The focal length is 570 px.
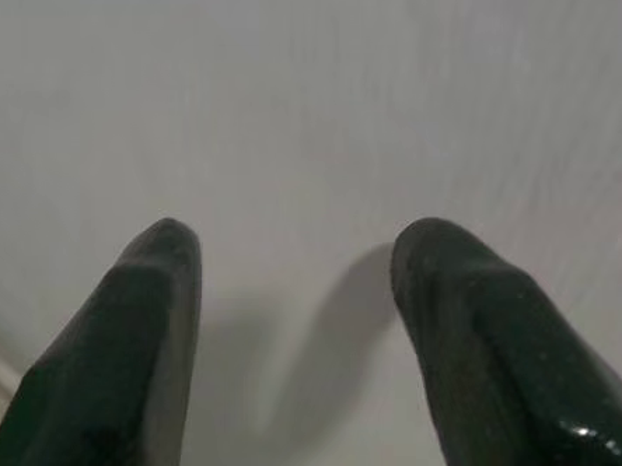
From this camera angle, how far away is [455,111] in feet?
0.374

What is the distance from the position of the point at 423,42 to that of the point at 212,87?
0.201 ft

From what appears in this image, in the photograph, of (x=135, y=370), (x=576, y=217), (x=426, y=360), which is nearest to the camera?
(x=135, y=370)

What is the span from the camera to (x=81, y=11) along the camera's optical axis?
16.2cm

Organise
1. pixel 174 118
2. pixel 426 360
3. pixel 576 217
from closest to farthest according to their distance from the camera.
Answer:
pixel 426 360, pixel 576 217, pixel 174 118

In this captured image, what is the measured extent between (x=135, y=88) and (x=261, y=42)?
58 mm

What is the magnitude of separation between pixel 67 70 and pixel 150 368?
16.0cm

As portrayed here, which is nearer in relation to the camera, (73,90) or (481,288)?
(481,288)

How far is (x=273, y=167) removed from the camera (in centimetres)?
15.2

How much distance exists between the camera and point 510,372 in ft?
0.215

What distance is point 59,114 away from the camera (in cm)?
21.5

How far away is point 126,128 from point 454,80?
0.390 ft

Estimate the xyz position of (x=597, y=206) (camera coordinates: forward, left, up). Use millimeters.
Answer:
(112, -53, 5)

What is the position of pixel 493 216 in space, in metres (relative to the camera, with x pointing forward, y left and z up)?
(0.125, -0.038, 0.004)

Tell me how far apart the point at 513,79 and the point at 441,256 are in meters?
0.038

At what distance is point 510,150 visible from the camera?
0.113 metres

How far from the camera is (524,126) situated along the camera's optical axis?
109mm

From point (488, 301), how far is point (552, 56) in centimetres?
5.0

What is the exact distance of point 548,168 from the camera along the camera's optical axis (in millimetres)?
112

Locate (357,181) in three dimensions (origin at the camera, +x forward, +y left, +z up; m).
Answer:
(0.138, -0.011, 0.013)

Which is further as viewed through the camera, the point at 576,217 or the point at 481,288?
the point at 576,217

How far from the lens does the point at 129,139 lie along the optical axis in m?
0.191
